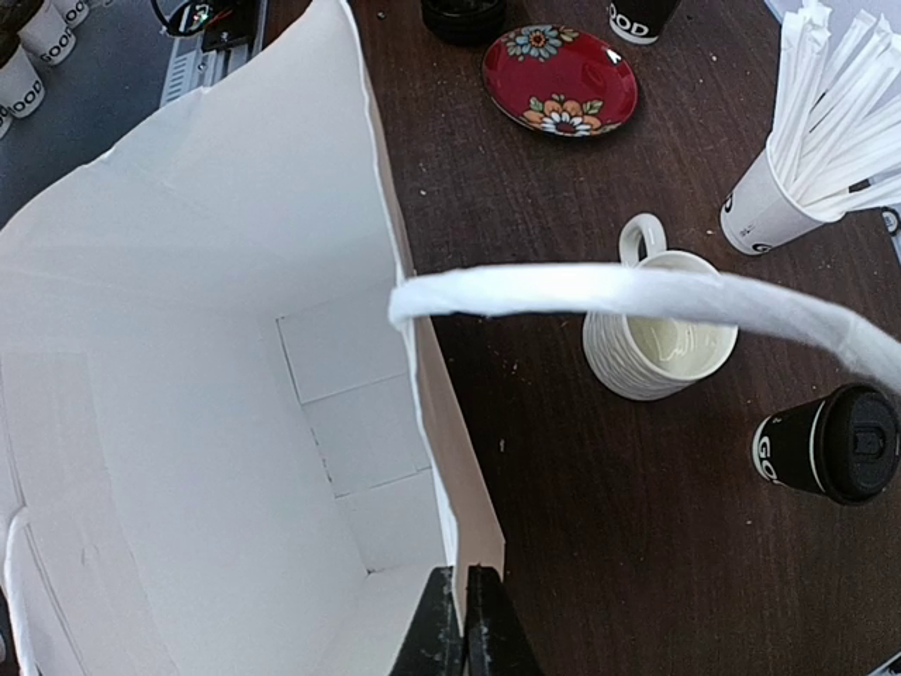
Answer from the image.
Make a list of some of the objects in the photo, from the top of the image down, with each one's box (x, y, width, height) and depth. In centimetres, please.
1. white paper-wrapped straw: [771, 13, 33, 145], 21.3 cm
2. red floral plate: [483, 24, 155, 113], 42.8 cm
3. white paper-wrapped straw: [777, 27, 52, 159], 21.2 cm
4. white paper cup: [721, 144, 110, 111], 33.9 cm
5. white ceramic mug: [583, 214, 155, 187], 29.1 cm
6. black paper cup: [752, 384, 149, 122], 23.6 cm

